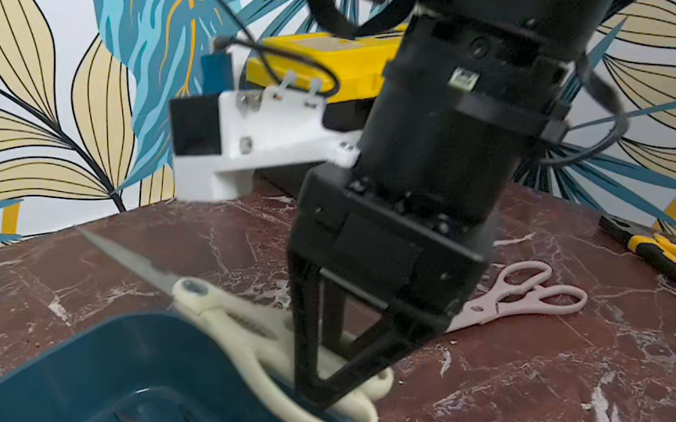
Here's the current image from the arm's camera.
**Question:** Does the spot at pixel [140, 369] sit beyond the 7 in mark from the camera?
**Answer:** Yes

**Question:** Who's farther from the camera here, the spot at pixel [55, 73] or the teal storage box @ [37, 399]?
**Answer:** The spot at pixel [55, 73]

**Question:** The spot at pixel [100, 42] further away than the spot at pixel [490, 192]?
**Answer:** Yes

